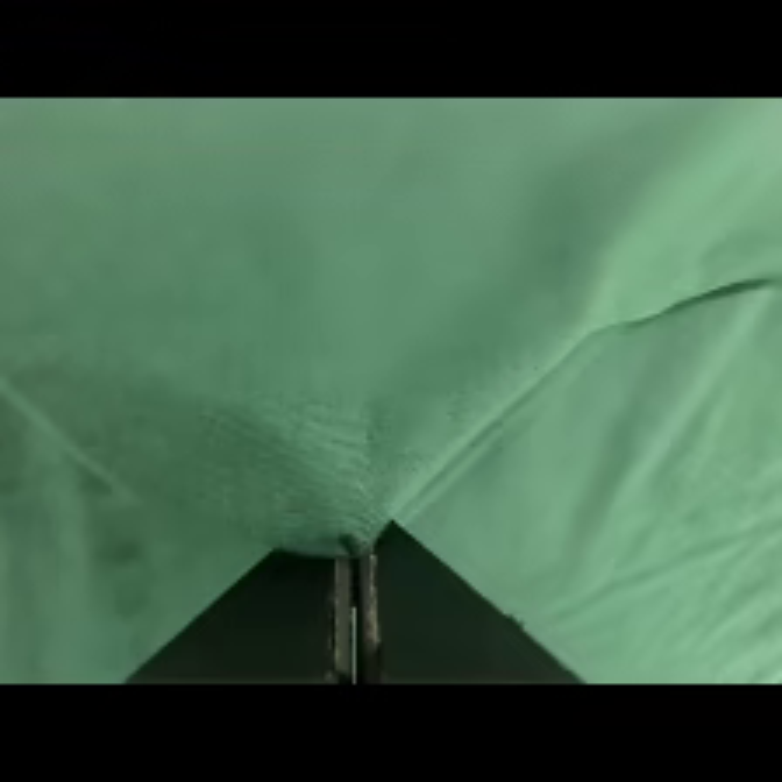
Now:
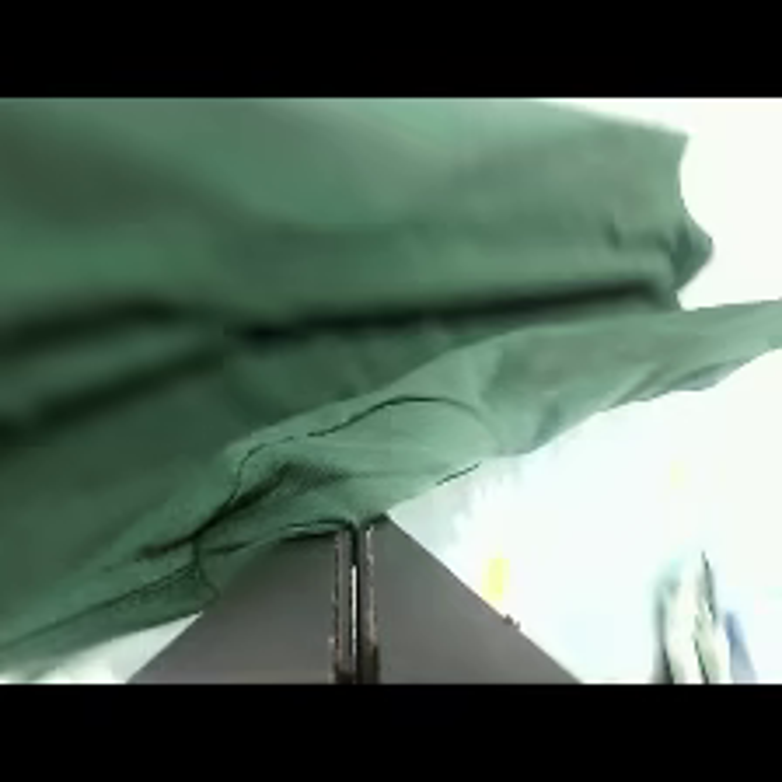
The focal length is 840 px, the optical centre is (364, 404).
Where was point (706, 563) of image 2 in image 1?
out of view
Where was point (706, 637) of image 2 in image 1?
out of view
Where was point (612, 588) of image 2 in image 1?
out of view
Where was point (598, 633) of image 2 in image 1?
out of view
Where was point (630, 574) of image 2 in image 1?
out of view
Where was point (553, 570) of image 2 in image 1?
out of view
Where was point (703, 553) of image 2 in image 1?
out of view
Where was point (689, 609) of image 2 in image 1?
out of view
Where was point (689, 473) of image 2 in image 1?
out of view
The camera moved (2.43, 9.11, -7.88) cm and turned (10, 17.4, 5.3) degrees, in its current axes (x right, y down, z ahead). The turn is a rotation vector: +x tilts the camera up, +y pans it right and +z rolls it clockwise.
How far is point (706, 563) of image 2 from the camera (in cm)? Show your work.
In image 1: out of view, so can't triangulate
Depth ≈ 79.0 cm
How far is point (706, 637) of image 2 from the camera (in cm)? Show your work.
In image 1: out of view, so can't triangulate
Depth ≈ 71.8 cm
